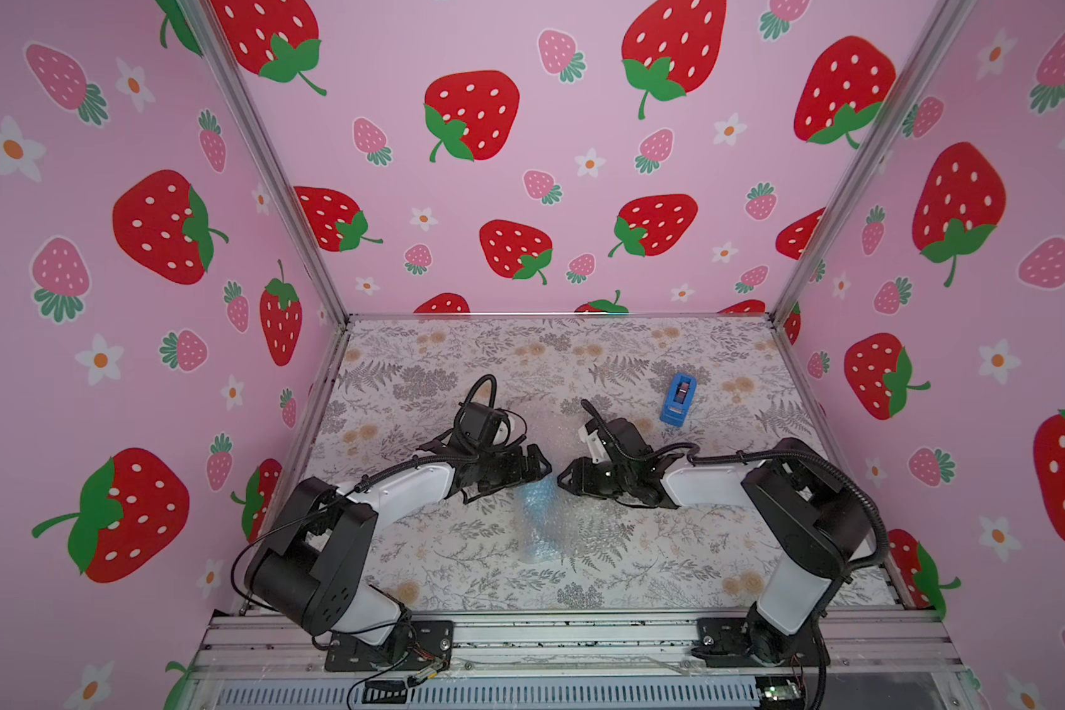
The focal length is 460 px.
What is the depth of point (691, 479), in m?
0.631
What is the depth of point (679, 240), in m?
1.104
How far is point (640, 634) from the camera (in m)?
0.776
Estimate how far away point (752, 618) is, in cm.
67.2
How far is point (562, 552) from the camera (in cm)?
85.1
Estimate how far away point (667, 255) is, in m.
1.137
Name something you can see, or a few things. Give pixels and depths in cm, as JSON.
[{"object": "blue tape dispenser", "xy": [679, 399], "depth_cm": 102.8}, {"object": "aluminium mounting rail frame", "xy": [257, 649], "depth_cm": 76.3}]
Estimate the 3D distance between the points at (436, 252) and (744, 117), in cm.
71.9
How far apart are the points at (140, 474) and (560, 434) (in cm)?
69.9
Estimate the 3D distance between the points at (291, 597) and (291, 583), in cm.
1.2
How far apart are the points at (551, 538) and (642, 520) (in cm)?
20.2
